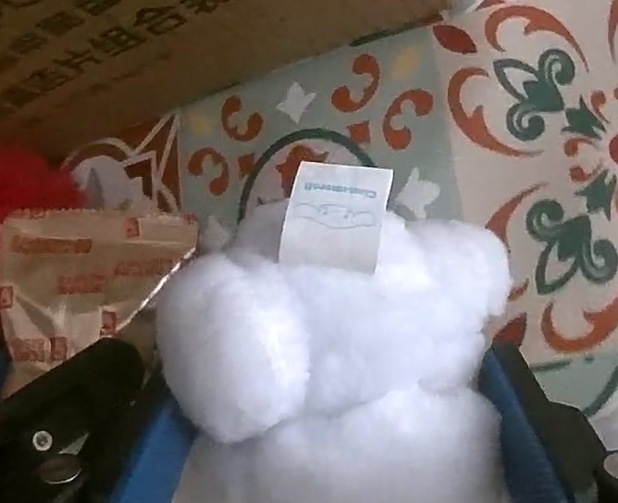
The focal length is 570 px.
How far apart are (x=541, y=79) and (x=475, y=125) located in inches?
0.90

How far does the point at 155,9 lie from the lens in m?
0.13

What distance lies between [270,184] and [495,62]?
7.7 cm

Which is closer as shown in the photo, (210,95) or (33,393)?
(33,393)

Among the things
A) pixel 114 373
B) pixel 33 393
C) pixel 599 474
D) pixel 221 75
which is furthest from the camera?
pixel 221 75

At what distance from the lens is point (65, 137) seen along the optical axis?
19.9cm

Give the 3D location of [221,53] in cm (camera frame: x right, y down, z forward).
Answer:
(-2.6, -5.7, 15.8)

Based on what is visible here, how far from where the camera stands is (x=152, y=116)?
0.644 feet

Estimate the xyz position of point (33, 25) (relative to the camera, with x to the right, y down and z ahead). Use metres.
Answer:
(-0.069, -0.054, 0.121)

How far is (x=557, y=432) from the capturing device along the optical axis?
0.09 meters

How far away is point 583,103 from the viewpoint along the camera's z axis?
0.444ft

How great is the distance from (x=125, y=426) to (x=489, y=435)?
0.212 ft

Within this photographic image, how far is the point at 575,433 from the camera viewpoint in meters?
0.08

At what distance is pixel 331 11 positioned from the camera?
0.14 metres

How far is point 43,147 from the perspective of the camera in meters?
0.20

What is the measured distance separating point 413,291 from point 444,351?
0.042ft

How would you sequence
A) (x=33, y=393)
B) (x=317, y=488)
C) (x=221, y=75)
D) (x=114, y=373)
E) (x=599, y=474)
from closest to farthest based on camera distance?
(x=599, y=474) < (x=317, y=488) < (x=33, y=393) < (x=114, y=373) < (x=221, y=75)

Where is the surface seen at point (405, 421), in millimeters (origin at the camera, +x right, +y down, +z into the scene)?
(17, 30, 96)

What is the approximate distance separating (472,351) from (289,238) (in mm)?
42

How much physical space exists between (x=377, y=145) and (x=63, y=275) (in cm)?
10.0

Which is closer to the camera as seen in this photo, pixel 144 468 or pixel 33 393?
pixel 144 468

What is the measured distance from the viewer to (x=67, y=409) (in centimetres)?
12.3
